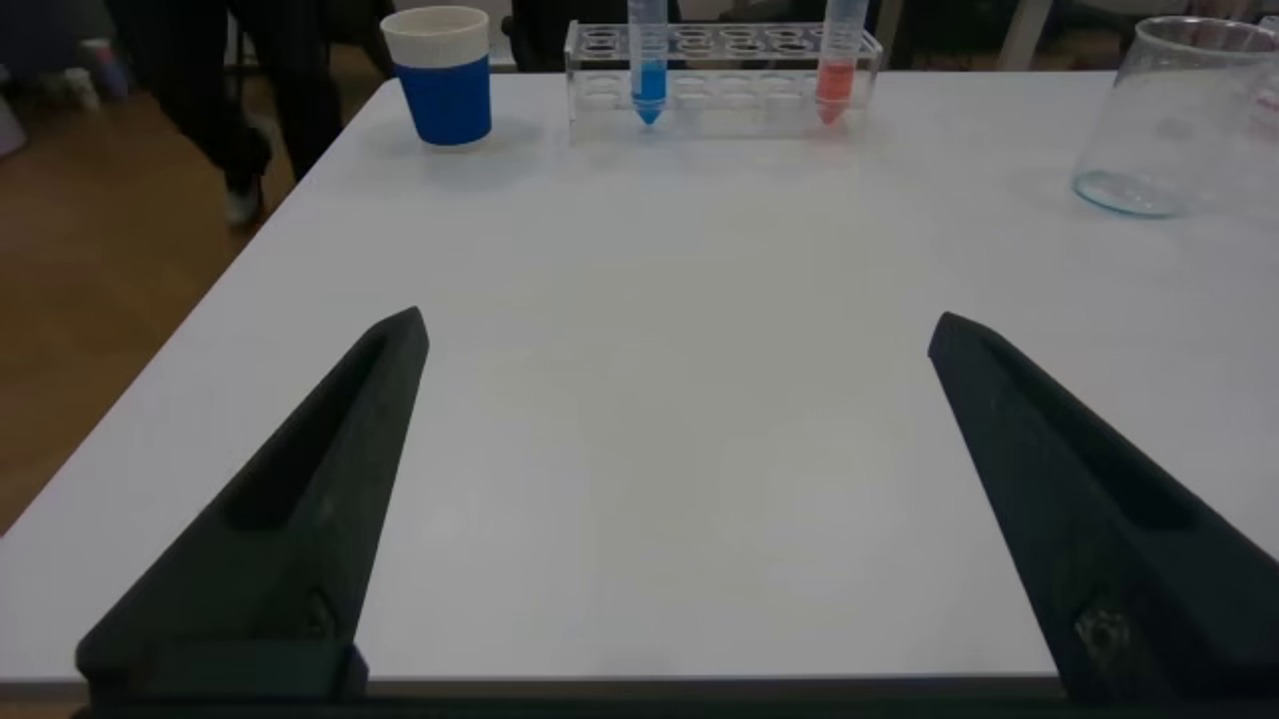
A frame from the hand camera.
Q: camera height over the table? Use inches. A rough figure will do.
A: About 9 inches.
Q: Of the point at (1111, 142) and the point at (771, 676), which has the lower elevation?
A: The point at (771, 676).
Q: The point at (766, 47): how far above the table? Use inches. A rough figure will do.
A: About 2 inches.
